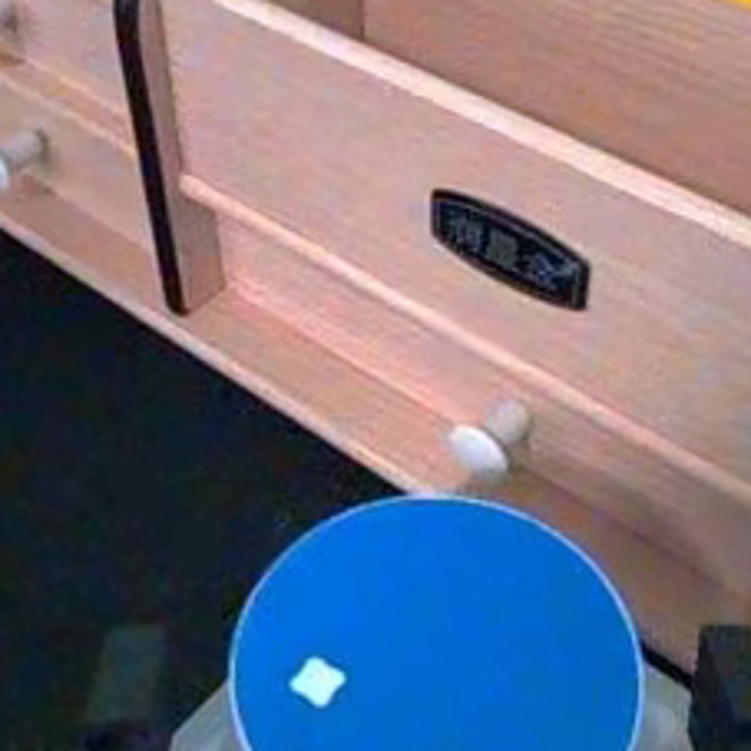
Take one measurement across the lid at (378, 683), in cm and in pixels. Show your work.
Actual size ≈ 5.2 cm
Endpoints: (229, 683), (640, 683)
Size in the image = 640 − 229 = 411 px
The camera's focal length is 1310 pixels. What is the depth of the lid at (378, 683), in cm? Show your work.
Distance from the camera = focal length × actual size ÷ size in the image = 1310 × 5.2 ÷ 411 = 16.6 cm
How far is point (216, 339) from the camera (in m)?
0.279
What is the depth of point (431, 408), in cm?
26.0
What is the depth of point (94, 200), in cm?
30.1
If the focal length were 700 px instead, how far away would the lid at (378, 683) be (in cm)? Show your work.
Distance from the camera = focal length × actual size ÷ size in the image = 700 × 5.2 ÷ 411 = 8.9 cm
